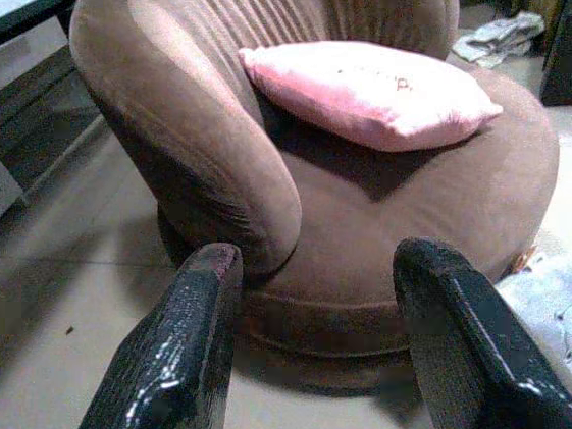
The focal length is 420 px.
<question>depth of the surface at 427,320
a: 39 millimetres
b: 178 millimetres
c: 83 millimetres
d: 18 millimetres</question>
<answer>c</answer>
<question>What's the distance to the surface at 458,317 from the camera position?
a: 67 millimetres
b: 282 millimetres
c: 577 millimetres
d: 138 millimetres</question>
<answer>a</answer>
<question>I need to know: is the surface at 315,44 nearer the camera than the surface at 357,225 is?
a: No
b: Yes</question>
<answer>a</answer>
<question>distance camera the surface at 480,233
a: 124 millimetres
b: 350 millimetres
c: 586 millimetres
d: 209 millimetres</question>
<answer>c</answer>
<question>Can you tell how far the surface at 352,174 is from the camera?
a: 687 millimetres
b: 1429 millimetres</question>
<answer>a</answer>
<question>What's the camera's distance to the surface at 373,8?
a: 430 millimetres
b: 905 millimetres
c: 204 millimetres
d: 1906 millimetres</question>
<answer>b</answer>
